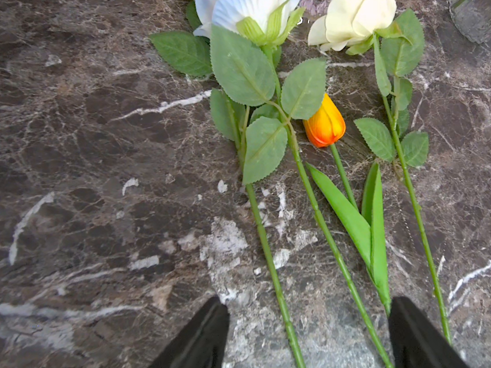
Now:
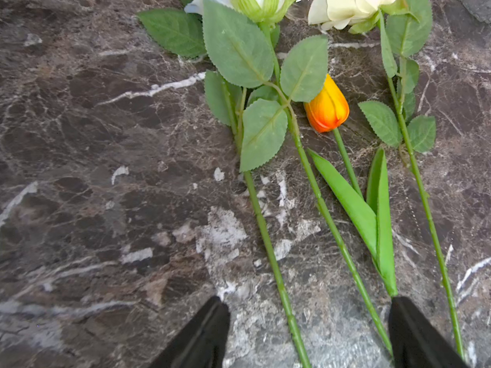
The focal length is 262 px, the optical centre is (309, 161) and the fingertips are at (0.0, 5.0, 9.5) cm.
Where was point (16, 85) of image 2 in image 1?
[37, 102]
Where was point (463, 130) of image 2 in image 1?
[455, 145]
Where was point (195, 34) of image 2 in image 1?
[203, 55]
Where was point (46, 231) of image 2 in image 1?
[61, 239]
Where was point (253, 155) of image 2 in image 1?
[255, 168]
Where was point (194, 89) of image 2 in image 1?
[200, 106]
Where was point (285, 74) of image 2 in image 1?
[286, 93]
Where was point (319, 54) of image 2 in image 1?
[317, 75]
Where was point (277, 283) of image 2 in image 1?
[275, 290]
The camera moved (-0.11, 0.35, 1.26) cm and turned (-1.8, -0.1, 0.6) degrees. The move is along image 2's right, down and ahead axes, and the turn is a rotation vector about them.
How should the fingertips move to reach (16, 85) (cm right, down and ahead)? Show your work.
Match in image 1: (37, 102)
Lens distortion: small
With the camera's turn undone = (37, 102) rotated by (1.8, 0.1, -0.6) degrees = (35, 96)
Parallax in x = 35 - 16 = 19 px
Pixels from centre = 35 - 309 = -274 px
Depth = (focal length * move right - pixels from centre * move ahead) / parallax = (262 * (-0.11) - (-274) * 1.26) / 19 = (-28.82 - (-345.24)) / 19 = 316.42 / 19 = 16.7 cm
Right of the camera ≈ -18.7 cm
Down from the camera ≈ -4.6 cm
Offset = (right, down, depth) - fingertips = (-18.7, -4.6, 16.7) - (0.0, 5.0, 9.5) = (-18.7, -9.6, 7.2) cm
Is that point where the fingertips would close? no
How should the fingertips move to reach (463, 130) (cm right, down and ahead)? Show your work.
Match in image 1: (455, 145)
Lens distortion: small
With the camera's turn undone = (455, 145) rotated by (1.8, 0.1, -0.6) degrees = (456, 135)
Parallax in x = 456 - 463 = -7 px, too small to triangulate
Estimated depth ≈ 28.8 cm
Right of the camera ≈ 17.1 cm
Down from the camera ≈ -3.2 cm
Offset = (right, down, depth) - fingertips = (17.1, -3.2, 28.8) - (0.0, 5.0, 9.5) = (17.1, -8.2, 19.3) cm
Is that point where the fingertips would close? no
